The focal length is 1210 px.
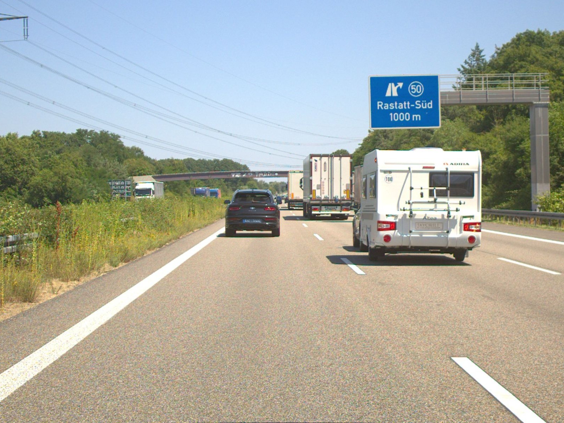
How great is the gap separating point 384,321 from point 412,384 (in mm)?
4629

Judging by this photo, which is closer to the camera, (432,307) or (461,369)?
(461,369)

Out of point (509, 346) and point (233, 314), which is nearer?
point (509, 346)

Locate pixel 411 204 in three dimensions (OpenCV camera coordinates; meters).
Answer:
(2.64, -0.14, 24.58)

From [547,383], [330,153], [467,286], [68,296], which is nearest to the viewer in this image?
[547,383]

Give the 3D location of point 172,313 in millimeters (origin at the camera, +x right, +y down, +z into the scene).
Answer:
(-1373, 1278, 15162)

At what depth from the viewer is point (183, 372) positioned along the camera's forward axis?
10.2 metres

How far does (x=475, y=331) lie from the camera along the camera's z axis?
13453 mm

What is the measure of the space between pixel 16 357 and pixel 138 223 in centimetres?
2521

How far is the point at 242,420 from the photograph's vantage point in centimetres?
804

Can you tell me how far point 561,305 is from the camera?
1657cm

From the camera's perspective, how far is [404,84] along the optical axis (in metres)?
67.9

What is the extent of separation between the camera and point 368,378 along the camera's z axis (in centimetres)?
1007

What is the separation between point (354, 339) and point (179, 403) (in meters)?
4.06

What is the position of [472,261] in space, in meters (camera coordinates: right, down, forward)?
(4.24, 1.11, 26.90)

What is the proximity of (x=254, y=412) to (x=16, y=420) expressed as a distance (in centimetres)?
161

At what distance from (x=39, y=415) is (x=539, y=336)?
6432mm

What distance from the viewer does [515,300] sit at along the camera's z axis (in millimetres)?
17352

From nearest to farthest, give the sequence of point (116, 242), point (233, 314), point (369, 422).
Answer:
point (369, 422) → point (233, 314) → point (116, 242)

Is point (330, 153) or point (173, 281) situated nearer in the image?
point (173, 281)

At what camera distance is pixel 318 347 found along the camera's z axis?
39.2 ft

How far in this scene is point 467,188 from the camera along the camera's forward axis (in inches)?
1021

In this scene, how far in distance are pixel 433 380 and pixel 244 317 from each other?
529cm
